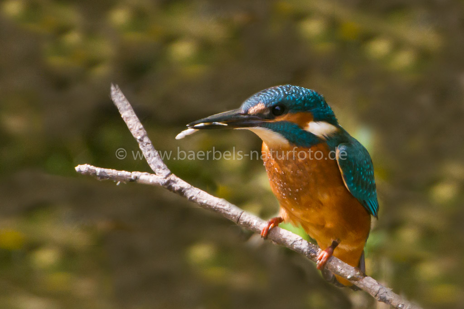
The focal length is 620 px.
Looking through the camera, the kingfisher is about 11.1 inches away.
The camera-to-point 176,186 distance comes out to 10.1 inches.
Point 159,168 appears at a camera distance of 10.2 inches.
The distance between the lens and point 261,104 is 10.2 inches.
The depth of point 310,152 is 11.1 inches.
